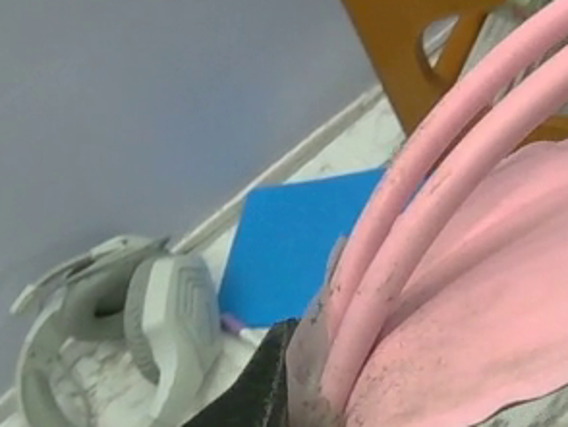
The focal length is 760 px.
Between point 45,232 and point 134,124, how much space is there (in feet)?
0.431

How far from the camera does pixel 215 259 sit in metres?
0.781

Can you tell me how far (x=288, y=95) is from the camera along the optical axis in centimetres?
77.7

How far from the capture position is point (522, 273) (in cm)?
9.0

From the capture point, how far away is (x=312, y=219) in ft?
2.419

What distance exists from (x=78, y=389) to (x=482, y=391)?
724mm

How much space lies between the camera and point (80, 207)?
731 millimetres

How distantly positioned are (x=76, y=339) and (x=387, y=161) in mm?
345

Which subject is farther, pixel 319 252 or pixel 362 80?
pixel 362 80

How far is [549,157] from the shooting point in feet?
0.348

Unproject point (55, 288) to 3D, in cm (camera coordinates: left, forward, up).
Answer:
(20.6, 71.3, -6.9)

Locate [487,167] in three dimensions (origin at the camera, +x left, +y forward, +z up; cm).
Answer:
(-2.5, 9.0, 0.6)

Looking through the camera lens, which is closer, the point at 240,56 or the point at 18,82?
the point at 18,82

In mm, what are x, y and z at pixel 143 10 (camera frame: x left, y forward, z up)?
(114, 650, 167)

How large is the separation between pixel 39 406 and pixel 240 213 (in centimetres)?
26.6

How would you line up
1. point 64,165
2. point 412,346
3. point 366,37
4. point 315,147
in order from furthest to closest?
point 315,147
point 64,165
point 366,37
point 412,346

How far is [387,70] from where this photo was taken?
1.636 feet

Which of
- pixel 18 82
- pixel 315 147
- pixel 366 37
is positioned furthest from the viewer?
pixel 315 147

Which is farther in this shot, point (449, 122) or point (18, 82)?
point (18, 82)

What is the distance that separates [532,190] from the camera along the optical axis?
0.102m

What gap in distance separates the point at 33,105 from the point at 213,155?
0.606ft

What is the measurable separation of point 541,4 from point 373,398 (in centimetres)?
50.4

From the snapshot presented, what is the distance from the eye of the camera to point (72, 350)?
774 mm
